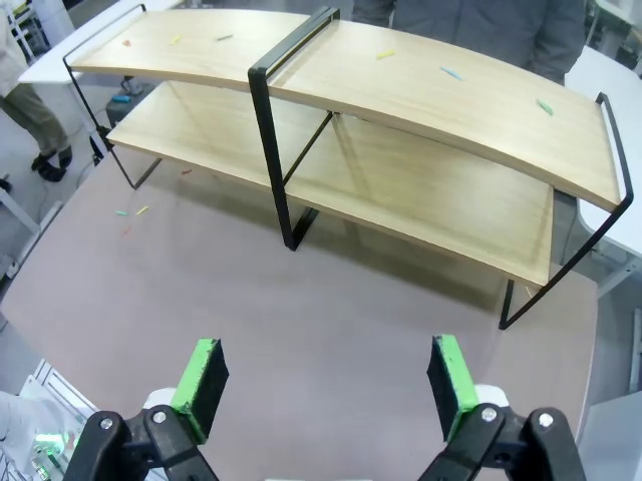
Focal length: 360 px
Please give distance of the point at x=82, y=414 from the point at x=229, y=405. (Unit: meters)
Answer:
0.289 m
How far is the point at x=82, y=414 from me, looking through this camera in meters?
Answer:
0.500 m
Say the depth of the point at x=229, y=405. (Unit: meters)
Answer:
0.515 m
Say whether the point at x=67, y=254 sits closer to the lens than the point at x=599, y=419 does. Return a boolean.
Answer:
true
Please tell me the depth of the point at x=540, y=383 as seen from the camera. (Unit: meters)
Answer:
0.500 m
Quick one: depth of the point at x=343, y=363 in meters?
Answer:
0.545 m
